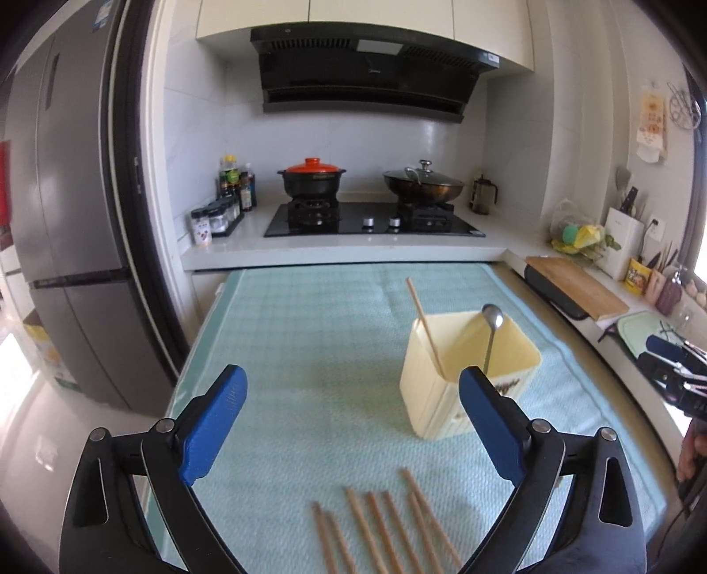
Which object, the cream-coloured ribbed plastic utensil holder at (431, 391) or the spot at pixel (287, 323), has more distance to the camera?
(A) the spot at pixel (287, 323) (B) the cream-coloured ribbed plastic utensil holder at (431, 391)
A
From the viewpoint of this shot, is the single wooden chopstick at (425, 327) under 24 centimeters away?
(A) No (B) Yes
A
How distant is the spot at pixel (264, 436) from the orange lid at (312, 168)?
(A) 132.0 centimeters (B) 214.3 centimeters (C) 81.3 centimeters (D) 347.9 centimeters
C
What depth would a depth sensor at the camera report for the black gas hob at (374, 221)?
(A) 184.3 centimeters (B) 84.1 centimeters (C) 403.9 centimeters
B
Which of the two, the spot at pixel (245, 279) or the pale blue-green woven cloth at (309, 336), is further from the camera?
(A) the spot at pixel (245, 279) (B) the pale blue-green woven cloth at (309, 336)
A
